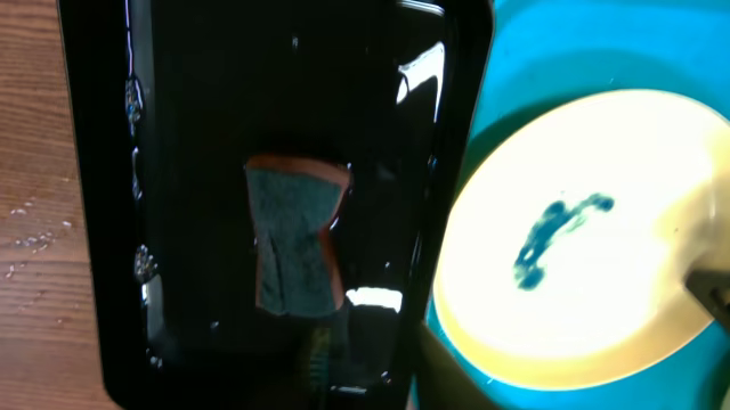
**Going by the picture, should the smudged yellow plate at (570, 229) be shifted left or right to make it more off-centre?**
right

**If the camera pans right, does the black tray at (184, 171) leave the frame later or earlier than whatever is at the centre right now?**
earlier

